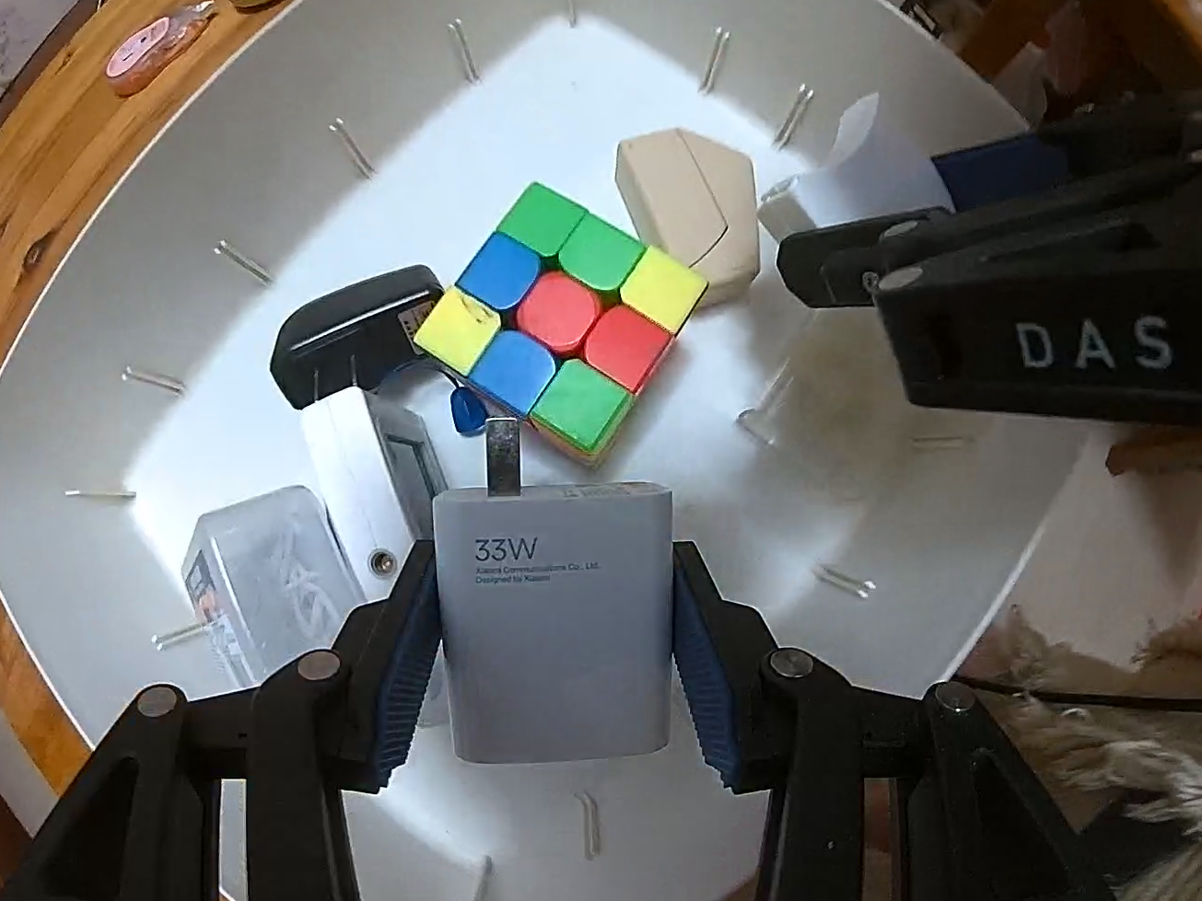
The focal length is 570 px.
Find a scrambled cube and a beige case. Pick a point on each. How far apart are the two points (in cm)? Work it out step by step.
Scrambled cube: at (563, 311), depth ≈ 13.5 cm
Beige case: at (691, 215), depth ≈ 16.5 cm
Gap in the image plane ≈ 5.5 cm
Depth gap = 16.5 − 13.5 = 3.0 cm
Total distance = √(gap in the image plane² + depth gap²) = √(5.5² + 3.0²) = 6.3 cm
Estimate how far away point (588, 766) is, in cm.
16.9
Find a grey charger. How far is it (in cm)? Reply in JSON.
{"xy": [554, 615], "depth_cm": 9.3}
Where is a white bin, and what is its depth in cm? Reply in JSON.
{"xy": [88, 276], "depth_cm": 12.5}
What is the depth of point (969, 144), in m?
0.123
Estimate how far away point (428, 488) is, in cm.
16.1
